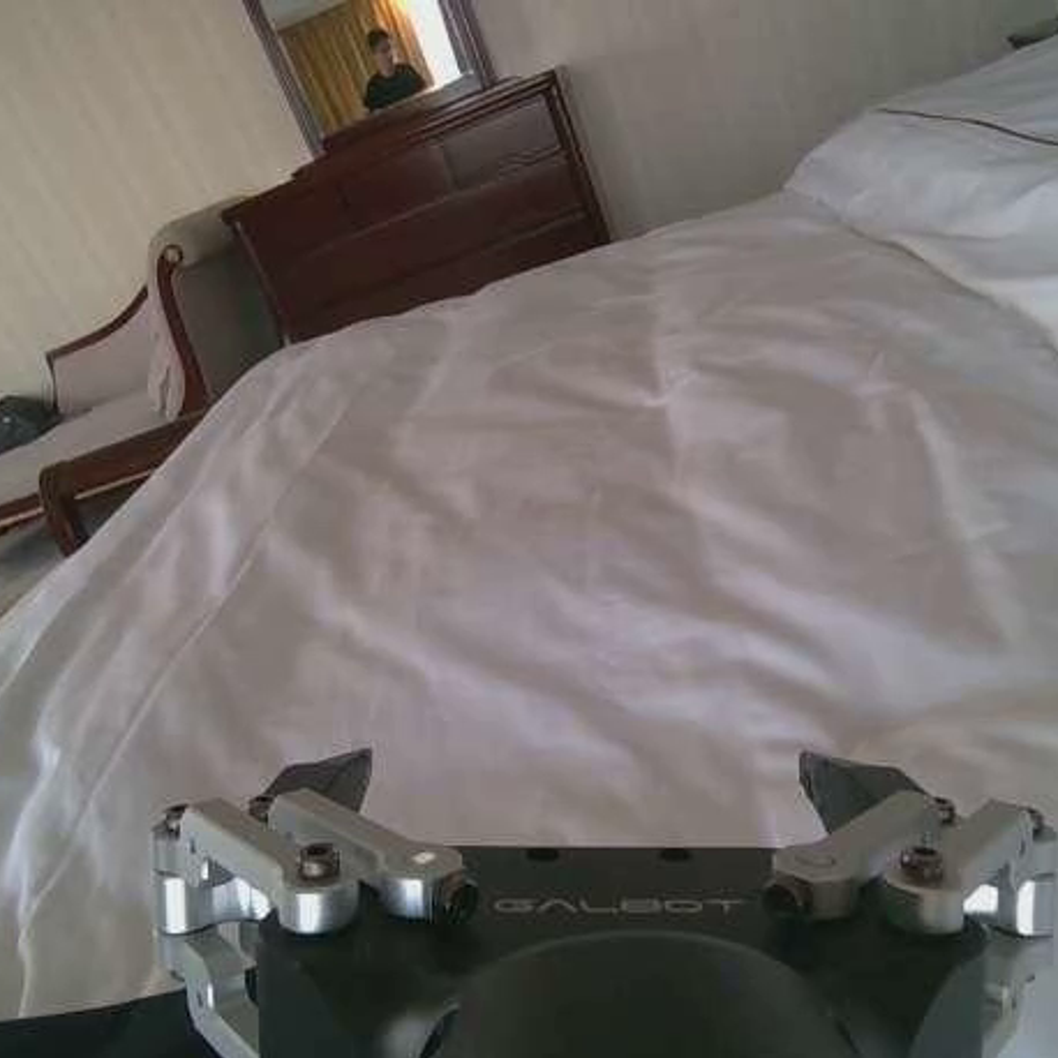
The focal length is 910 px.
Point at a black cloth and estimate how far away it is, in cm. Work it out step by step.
Position in the image: (386, 91)
Opposite edges: (364, 98), (417, 74)
Size in the image = √((417 − 364)² + (98 − 74)²) = 58 px
True size ≈ 20.1 cm
Distance = focal length × true size ÷ size in the image = 910 × 20.1 ÷ 58 = 315.4 cm
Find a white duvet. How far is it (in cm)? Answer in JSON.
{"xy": [881, 463], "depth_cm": 56.1}
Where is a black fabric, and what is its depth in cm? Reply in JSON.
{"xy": [12, 421], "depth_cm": 351.1}
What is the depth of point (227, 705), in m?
0.59
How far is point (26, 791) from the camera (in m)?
0.60
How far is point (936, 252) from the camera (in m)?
0.84
